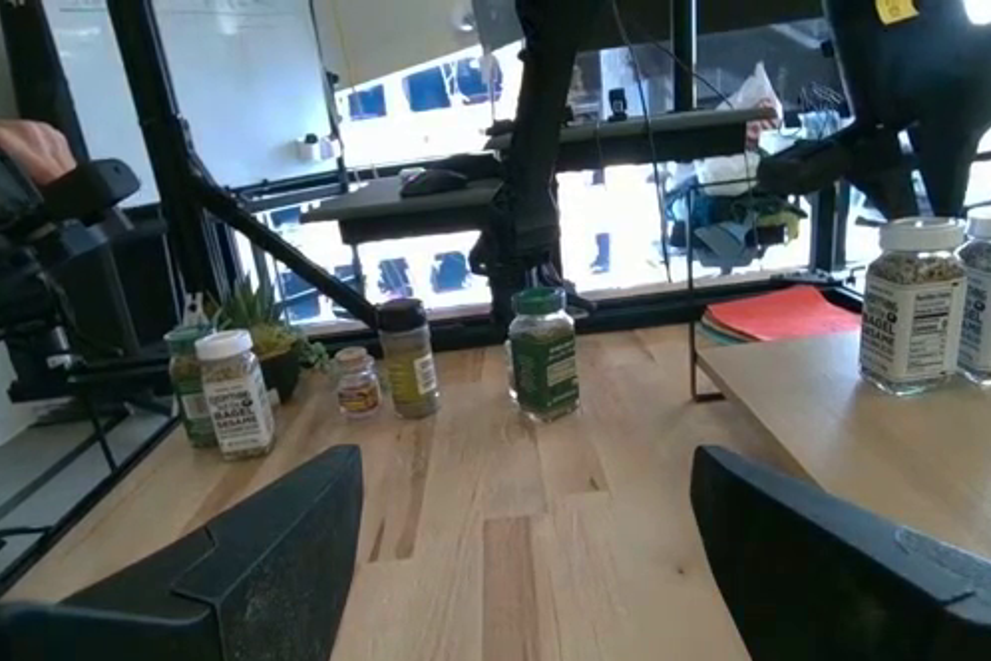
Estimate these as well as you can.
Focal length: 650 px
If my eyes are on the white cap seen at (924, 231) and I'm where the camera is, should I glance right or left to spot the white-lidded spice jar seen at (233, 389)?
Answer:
left
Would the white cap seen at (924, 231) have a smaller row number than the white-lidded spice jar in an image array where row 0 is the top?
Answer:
yes
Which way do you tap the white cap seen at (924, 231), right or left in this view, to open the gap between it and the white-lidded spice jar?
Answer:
right
